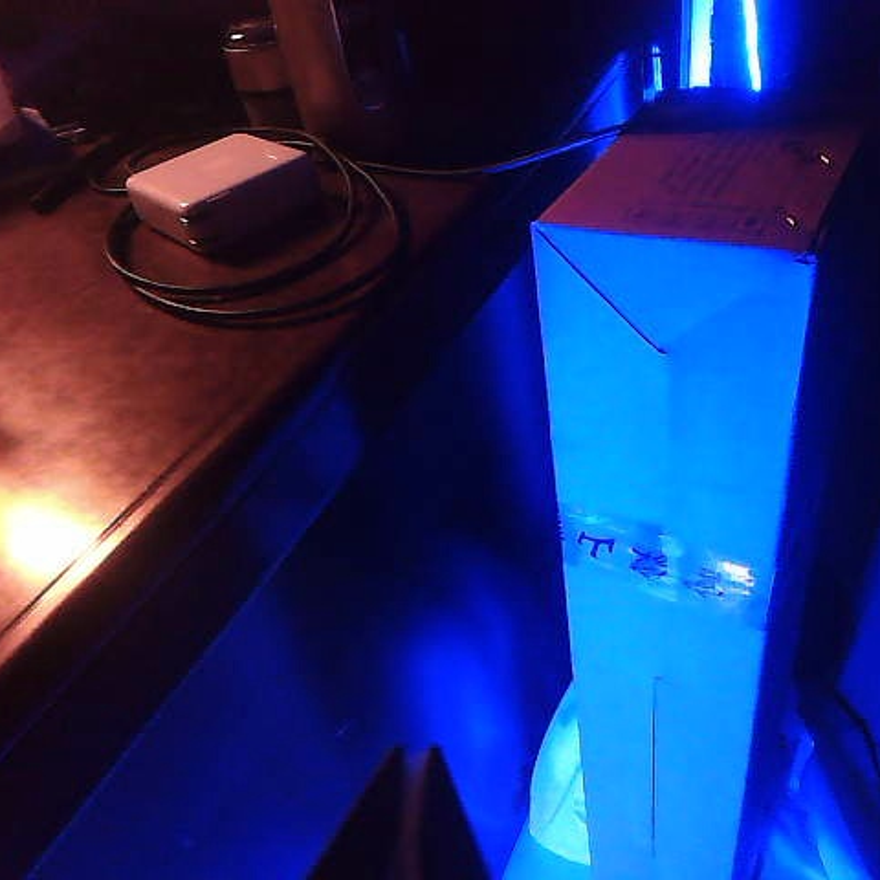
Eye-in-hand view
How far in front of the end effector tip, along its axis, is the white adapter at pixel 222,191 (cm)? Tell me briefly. 36.4 centimeters more.
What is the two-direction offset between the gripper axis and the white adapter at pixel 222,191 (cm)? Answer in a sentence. You'd move 13.6 centimeters left and 3.4 centimeters down.
